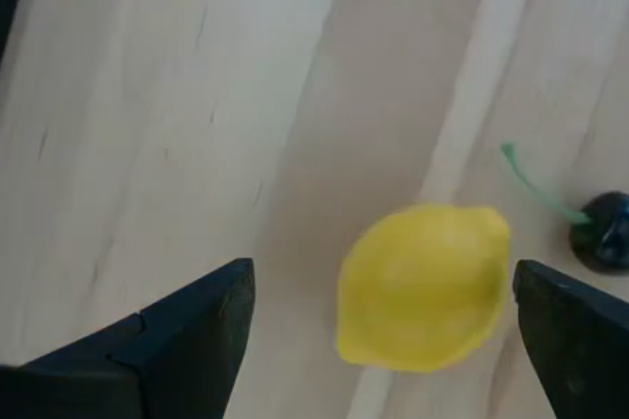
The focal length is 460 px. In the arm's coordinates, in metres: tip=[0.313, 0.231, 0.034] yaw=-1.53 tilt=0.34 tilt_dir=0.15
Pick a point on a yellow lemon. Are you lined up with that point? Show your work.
Yellow lemon: at (423, 287)
Spot straight below the gripper: (385, 273)
Gap right in the image: about 0.010 m
Gap up in the image: about -0.003 m
Image right, in the arm's axes = (cos(yaw), sin(yaw)) = (cos(-1.53), sin(-1.53)) = (0.041, -0.999)
Image up, in the arm's axes = (-sin(yaw), cos(yaw)) = (0.999, 0.041)
Move = gap right * image right + gap up * image up = 0.010 * (0.041, -0.999) + (-0.003) * (0.999, 0.041) = (-0.003, -0.010) m
Target = tip + move = (0.313, 0.231) + (-0.003, -0.010) = (0.310, 0.221) m
Distance to move = sqrt((-0.003)^2 + (-0.010)^2) = 0.010 m
Lined up (within 0.02 m)? 0.010 < 0.02, so yes
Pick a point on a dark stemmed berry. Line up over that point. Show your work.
Dark stemmed berry: at (618, 229)
Spot straight below the gripper: (385, 273)
Gap right in the image: about 0.072 m
Gap up in the image: about 0.010 m
Image right, in the arm's axes = (cos(yaw), sin(yaw)) = (cos(-1.53), sin(-1.53)) = (0.041, -0.999)
Image up, in the arm's axes = (-sin(yaw), cos(yaw)) = (0.999, 0.041)
Move = gap right * image right + gap up * image up = 0.072 * (0.041, -0.999) + 0.010 * (0.999, 0.041) = (0.013, -0.072) m
Target = tip + move = (0.313, 0.231) + (0.013, -0.072) = (0.326, 0.159) m
Distance to move = sqrt(0.013^2 + (-0.072)^2) = 0.073 m
Lined up before moving (within 0.02 m)? 0.073 >= 0.02, so no
